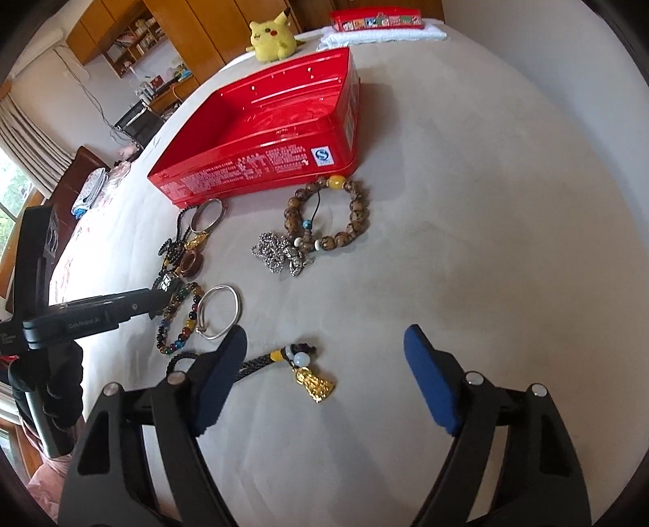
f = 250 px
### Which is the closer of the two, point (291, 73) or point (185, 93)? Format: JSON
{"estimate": "point (291, 73)"}

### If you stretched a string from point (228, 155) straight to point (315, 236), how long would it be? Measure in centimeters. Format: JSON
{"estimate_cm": 11.3}

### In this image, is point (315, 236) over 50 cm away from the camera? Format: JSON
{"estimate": false}

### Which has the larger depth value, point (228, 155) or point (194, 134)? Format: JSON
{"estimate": "point (194, 134)"}

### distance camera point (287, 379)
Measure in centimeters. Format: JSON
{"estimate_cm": 15.1}

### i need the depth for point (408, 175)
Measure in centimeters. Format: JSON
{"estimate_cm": 19.8}

